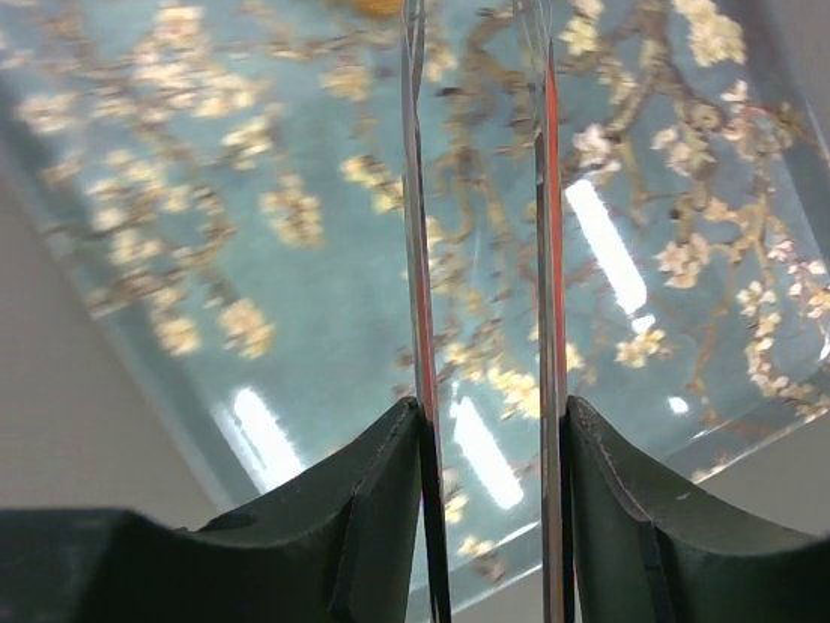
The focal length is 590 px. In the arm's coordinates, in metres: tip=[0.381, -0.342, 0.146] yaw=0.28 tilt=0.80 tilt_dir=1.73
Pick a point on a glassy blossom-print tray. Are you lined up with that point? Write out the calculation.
Glassy blossom-print tray: pixel (202, 154)
Going straight down, the gripper lands at: (464, 357)
Gap right in the image ≈ -0.110 m
Gap up in the image ≈ 0.088 m
Image right, in the arm's axes = (cos(yaw), sin(yaw)) = (cos(0.28), sin(0.28)) = (0.961, 0.276)
Image up, in the arm's axes = (-sin(yaw), cos(yaw)) = (-0.276, 0.961)
Move = gap right × image right + gap up × image up = -0.110 × (0.961, 0.276) + 0.088 × (-0.276, 0.961) = (-0.130, 0.054) m
New position = tip + move = (0.381, -0.342) + (-0.130, 0.054) = (0.251, -0.288) m
Length of the move = √((-0.130)² + 0.054²) = 0.141 m
Lined up (within 0.02 m)? 0.141 ≥ 0.02, so no
